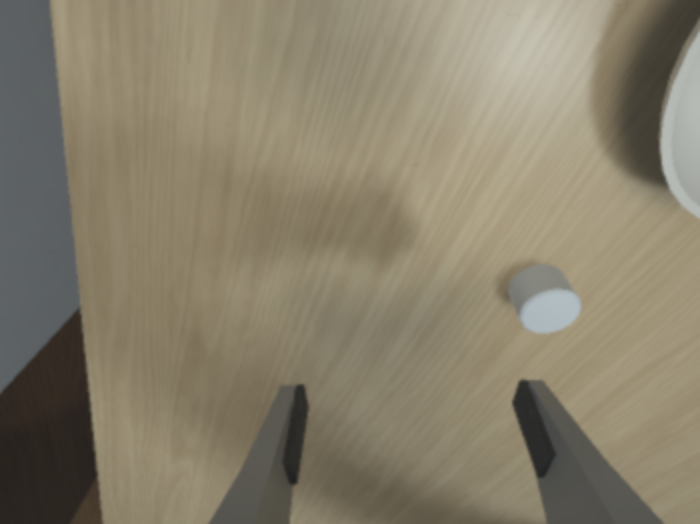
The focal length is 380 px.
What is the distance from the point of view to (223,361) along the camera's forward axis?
0.743 feet

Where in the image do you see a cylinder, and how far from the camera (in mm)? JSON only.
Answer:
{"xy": [545, 299], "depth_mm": 158}

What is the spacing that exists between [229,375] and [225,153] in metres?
0.14

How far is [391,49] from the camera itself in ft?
0.41

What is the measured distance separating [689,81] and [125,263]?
0.777 ft

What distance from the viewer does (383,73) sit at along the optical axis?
0.13 metres

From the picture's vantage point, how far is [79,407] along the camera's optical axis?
144.1 cm

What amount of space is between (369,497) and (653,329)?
0.26m

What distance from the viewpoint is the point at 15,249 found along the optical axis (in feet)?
1.95

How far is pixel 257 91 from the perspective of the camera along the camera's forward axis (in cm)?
13.6

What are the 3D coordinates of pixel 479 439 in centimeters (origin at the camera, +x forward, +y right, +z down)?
(26.6, 9.5, 12.8)

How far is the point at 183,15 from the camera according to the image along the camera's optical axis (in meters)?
0.12

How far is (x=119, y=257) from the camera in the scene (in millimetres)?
185

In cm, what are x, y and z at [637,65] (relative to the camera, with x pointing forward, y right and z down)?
(12.0, 9.9, -6.8)
